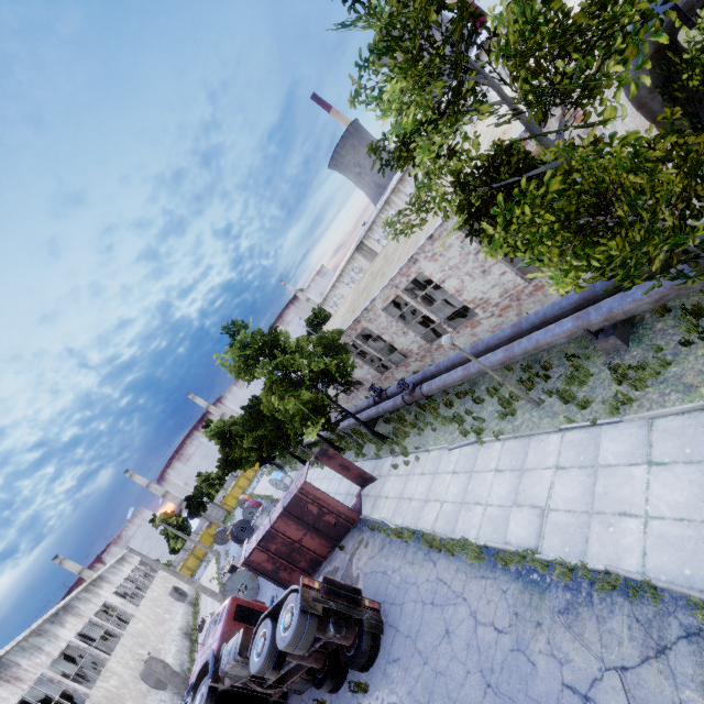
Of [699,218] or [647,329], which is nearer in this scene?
[699,218]

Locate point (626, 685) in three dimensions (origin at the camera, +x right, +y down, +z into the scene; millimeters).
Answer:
(3932, 4783, 5043)

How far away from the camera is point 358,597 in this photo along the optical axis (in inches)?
413

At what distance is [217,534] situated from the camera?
46.3 metres

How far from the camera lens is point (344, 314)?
2395 cm

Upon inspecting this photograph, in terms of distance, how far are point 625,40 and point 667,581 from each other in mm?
7184

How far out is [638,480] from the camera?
656 centimetres

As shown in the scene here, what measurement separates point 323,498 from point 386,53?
15183mm

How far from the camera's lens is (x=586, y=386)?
8977 millimetres

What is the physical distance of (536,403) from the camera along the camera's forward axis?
10.0m

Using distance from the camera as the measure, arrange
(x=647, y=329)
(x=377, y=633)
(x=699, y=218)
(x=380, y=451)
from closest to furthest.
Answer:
(x=699, y=218) < (x=647, y=329) < (x=377, y=633) < (x=380, y=451)

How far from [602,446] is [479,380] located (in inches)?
256

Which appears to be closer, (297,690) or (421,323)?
(297,690)

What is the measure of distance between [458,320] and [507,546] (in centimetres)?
1130

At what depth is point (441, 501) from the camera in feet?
37.5

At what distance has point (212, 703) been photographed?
11.4 metres

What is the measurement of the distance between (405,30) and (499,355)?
28.8ft

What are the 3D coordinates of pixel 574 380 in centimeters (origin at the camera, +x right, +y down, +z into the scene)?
(577, 73, 912)

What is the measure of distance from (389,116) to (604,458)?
25.2 feet

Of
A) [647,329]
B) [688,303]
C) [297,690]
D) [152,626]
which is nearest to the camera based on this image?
[688,303]

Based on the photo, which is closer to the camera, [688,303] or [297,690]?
[688,303]

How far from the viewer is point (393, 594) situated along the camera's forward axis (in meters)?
10.7

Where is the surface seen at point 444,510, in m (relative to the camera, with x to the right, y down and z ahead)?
(2.90, 4.96, 10.98)
